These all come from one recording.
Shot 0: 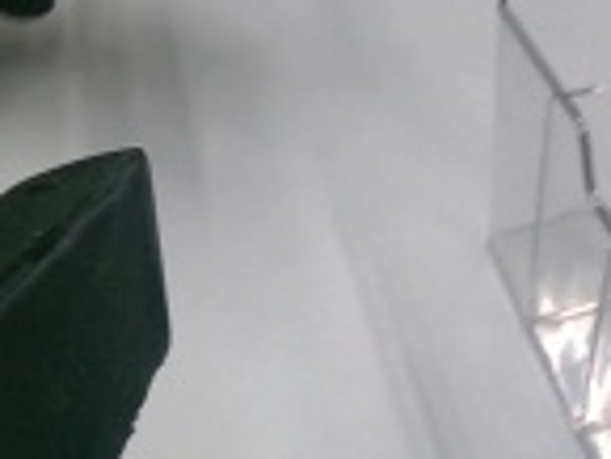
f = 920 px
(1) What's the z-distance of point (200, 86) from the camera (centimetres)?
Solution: 39.7 centimetres.
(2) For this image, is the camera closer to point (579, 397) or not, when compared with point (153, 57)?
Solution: Yes.
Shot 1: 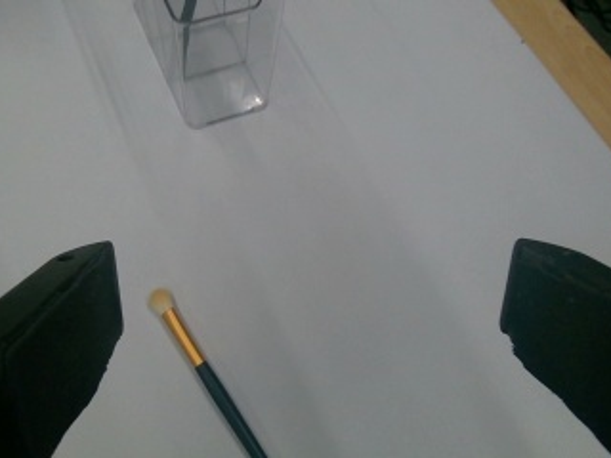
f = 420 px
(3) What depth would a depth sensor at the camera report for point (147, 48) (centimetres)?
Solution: 29.1 centimetres.
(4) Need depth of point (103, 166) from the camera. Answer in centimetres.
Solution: 25.1 centimetres.
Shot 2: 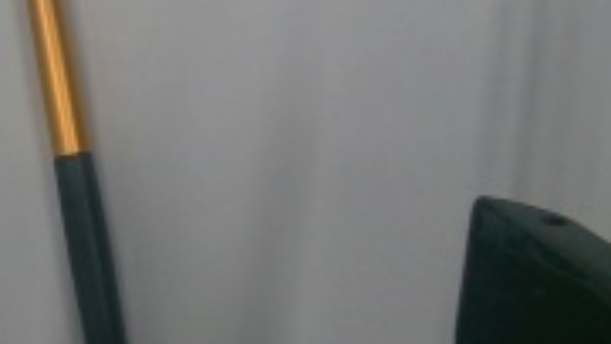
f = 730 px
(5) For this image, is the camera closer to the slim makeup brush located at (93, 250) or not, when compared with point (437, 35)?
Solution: Yes.
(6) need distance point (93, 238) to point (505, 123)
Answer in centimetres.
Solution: 8.3 centimetres.
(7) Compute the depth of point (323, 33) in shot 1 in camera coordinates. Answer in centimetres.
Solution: 32.7 centimetres.
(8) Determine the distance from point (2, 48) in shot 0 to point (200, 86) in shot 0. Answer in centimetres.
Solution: 9.1 centimetres.
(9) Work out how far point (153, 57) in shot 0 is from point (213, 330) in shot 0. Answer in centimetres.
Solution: 15.5 centimetres.
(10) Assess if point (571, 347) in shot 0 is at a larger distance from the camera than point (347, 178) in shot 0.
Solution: No.
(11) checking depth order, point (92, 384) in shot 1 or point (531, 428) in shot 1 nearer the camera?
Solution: Point (92, 384) in shot 1.
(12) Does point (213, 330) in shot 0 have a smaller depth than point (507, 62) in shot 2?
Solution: No.
